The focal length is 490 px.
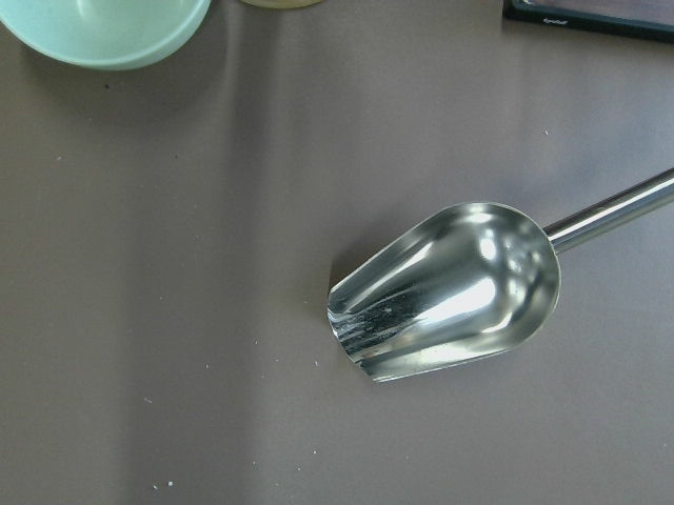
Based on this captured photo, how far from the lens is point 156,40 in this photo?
0.317 metres

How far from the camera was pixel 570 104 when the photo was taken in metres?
0.335

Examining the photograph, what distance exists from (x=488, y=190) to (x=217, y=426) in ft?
0.814

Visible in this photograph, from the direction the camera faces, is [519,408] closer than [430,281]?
No

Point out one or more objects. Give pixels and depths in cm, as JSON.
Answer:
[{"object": "scoop", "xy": [442, 290], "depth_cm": 31.2}]

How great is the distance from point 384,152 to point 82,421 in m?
0.278

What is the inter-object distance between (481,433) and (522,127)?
21.6cm

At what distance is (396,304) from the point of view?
0.319 meters

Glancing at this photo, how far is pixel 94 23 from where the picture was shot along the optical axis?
0.318 m

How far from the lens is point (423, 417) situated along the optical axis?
0.341 m

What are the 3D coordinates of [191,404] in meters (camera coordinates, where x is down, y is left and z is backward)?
(0.106, 0.102, -0.336)

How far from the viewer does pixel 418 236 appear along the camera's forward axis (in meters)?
0.307

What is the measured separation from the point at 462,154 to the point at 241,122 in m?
0.152

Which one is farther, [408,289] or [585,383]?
[585,383]

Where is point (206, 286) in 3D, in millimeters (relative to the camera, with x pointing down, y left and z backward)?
(24, 90, -333)

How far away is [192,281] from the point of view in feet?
1.091

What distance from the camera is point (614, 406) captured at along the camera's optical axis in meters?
0.345
